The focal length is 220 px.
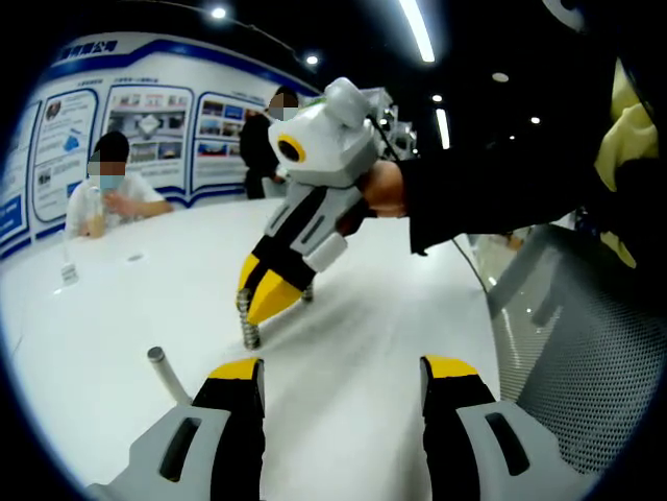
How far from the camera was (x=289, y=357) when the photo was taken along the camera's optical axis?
176 millimetres

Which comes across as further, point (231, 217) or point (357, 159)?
point (231, 217)

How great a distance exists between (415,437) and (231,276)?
30.7 cm

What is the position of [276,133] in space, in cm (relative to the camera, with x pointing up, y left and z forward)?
(9.3, 4.7, 14.5)

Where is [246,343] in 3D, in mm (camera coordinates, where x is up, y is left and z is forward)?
(-79, 83, 177)

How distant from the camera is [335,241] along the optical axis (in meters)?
0.156

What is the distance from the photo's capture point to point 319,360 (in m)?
0.177

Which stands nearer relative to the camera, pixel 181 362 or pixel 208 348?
pixel 181 362

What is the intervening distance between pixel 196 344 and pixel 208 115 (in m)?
2.474

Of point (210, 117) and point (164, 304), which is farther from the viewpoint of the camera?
point (210, 117)

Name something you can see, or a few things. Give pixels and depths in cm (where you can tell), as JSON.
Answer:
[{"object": "mesh chair", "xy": [584, 343]}, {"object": "held pin", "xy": [247, 319], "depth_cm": 15.7}]

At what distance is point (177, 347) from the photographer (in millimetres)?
156

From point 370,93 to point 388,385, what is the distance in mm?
2616

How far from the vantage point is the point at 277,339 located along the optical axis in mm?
196

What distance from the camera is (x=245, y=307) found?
0.164 meters

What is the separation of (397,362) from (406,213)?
0.146 metres

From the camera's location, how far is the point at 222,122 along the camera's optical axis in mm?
1848

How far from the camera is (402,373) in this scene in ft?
0.548
